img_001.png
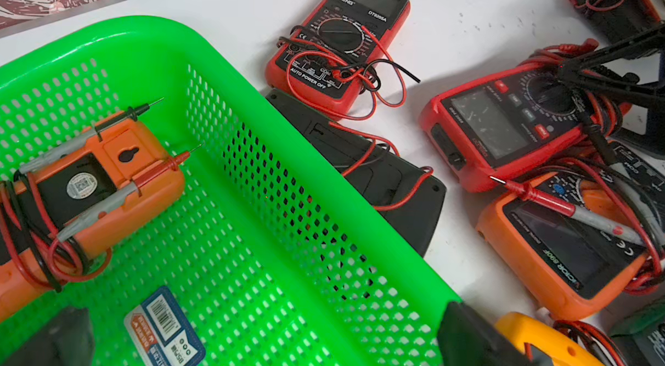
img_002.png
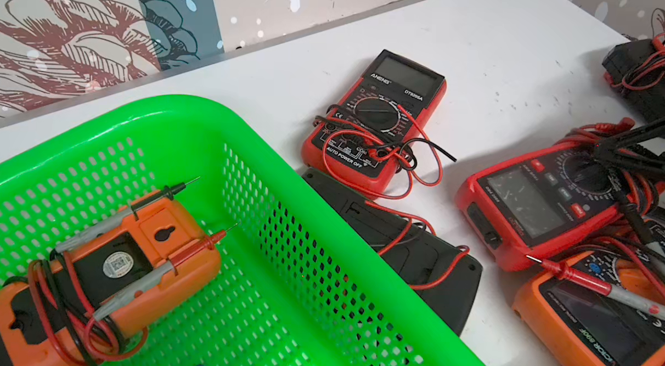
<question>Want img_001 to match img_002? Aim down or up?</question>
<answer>up</answer>
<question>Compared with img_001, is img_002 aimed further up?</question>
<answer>yes</answer>
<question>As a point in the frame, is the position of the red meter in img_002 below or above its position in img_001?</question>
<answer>below</answer>
